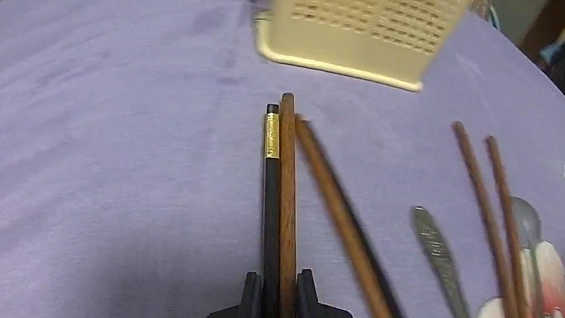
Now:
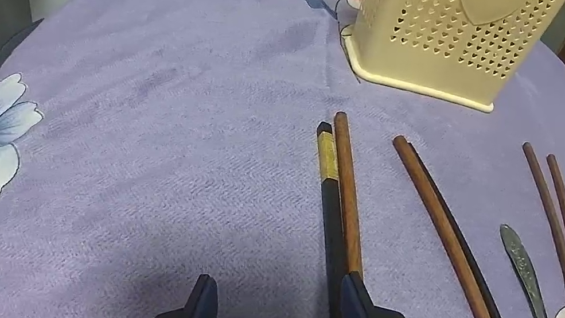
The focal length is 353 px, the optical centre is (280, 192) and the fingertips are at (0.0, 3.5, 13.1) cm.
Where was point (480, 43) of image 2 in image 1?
[396, 16]
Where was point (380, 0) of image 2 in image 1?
out of view
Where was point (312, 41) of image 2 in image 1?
[222, 25]
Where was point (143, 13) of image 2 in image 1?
[66, 7]
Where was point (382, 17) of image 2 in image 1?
out of view
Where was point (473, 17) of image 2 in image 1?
out of view
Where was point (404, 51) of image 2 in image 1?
[310, 28]
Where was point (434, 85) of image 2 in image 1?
[349, 64]
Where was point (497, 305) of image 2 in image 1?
[401, 295]
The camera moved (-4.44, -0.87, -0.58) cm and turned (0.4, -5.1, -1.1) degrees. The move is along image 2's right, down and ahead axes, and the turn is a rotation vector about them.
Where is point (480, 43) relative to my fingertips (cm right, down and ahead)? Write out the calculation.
In image 1: (396, 16)
Lens distortion: too large to triangulate
Depth by eye ≈ 20.6 cm
Right of the camera ≈ 14.4 cm
Down from the camera ≈ -10.6 cm
From the fingertips = (right, down, depth) - fingertips = (14.4, -10.6, 20.6) - (0.0, 3.5, 13.1) = (14.4, -14.1, 7.5) cm
Between the fingers? no
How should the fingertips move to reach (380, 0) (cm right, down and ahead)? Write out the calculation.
In image 1: out of view, so can't triangulate
Depth by eye ≈ 19.8 cm
Right of the camera ≈ 6.5 cm
Down from the camera ≈ -12.4 cm
From the fingertips = (right, down, depth) - fingertips = (6.5, -12.4, 19.8) - (0.0, 3.5, 13.1) = (6.5, -15.9, 6.7) cm
Between the fingers? no
